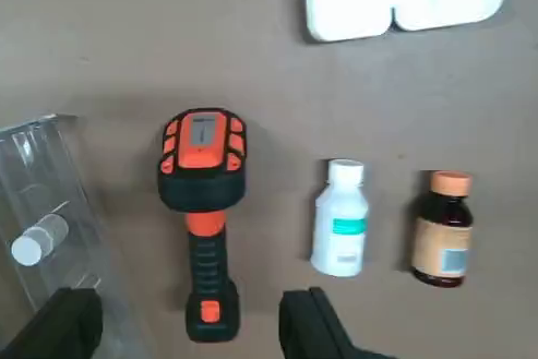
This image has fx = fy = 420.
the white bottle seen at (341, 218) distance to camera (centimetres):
36.5
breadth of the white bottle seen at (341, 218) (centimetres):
4.4
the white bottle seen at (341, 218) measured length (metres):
0.104
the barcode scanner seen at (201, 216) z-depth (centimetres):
32.7
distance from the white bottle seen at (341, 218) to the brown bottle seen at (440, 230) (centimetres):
8.8
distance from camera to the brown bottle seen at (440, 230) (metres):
0.365
